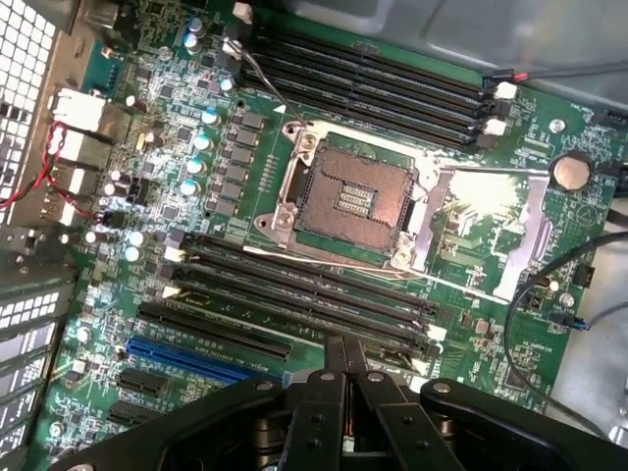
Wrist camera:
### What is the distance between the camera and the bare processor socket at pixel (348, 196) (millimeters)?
approx. 221 mm

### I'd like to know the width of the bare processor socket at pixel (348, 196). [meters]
approx. 0.056 m

